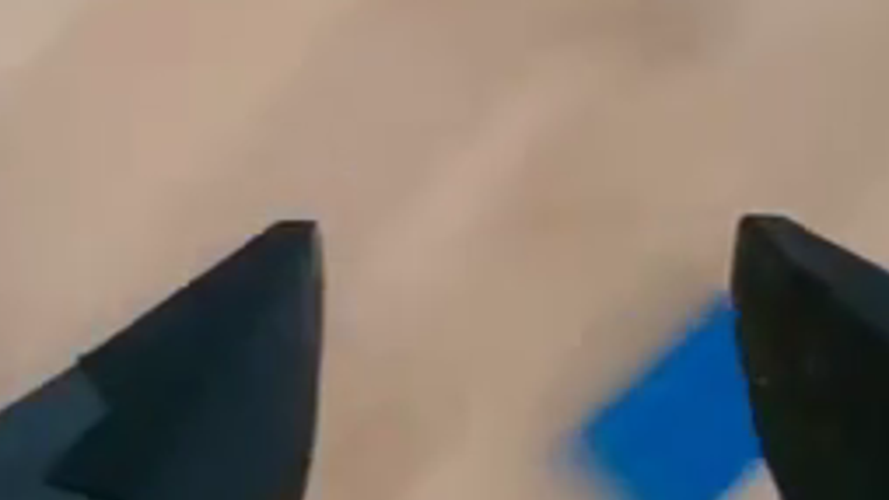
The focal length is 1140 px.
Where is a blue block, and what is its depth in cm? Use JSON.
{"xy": [673, 449], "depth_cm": 26.4}
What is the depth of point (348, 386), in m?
0.275
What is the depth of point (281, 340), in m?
0.088
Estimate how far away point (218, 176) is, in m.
0.283
